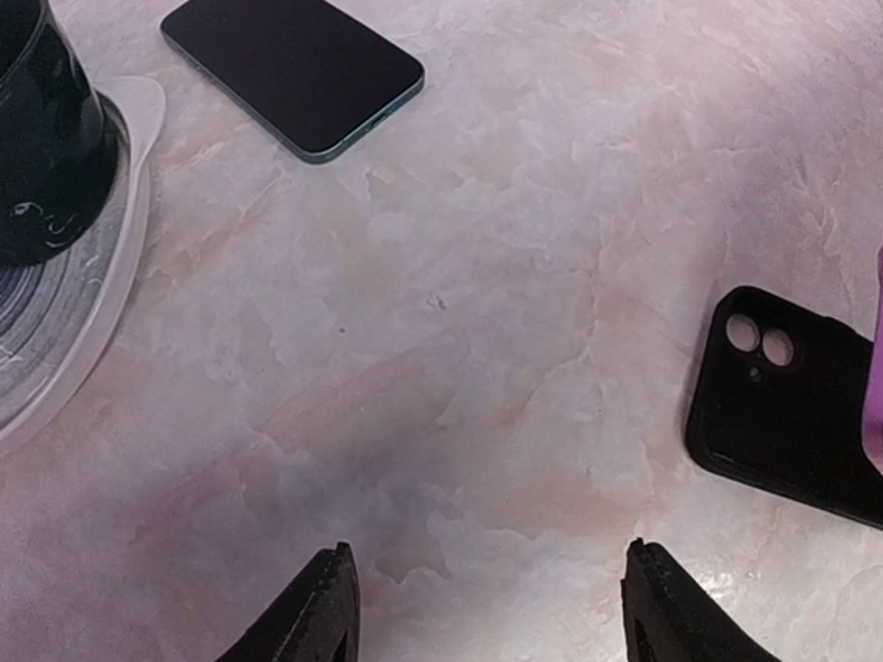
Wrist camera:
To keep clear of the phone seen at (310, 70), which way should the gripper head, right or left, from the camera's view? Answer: Right
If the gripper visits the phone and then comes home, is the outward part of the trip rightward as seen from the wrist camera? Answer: No
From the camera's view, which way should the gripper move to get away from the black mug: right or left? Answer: Right
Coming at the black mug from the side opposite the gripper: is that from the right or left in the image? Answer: Left
